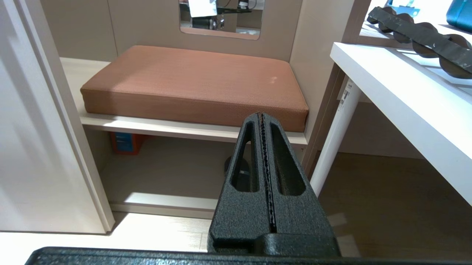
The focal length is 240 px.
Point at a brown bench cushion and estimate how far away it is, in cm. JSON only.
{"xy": [199, 87], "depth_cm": 75.6}
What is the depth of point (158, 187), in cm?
97.1
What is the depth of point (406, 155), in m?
1.39
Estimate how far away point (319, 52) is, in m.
0.68
